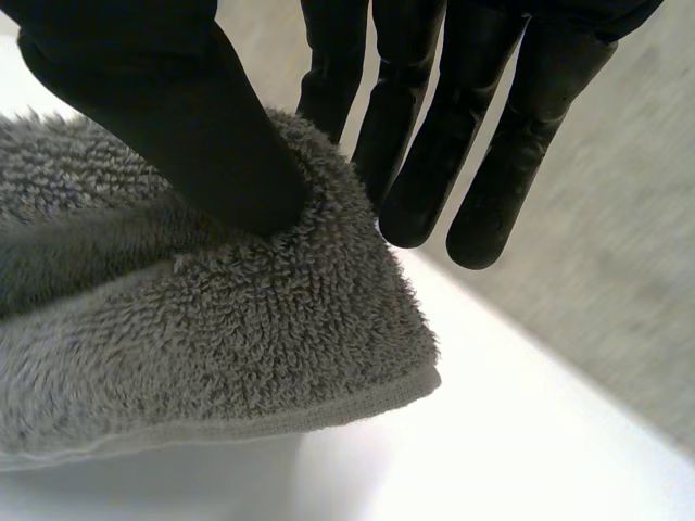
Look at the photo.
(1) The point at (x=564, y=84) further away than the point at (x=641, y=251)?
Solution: no
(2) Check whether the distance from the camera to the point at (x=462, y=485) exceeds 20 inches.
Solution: no
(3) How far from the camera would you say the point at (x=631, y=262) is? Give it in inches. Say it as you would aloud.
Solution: twenty-three inches
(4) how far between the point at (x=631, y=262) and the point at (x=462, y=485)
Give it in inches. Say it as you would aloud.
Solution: seventeen inches
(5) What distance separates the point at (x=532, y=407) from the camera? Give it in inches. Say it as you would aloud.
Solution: nineteen inches
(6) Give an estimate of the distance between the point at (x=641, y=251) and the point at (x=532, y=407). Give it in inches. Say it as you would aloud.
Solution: eleven inches
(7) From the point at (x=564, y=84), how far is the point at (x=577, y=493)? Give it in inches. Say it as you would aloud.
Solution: sixteen inches
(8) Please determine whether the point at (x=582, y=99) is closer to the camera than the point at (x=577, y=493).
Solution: no
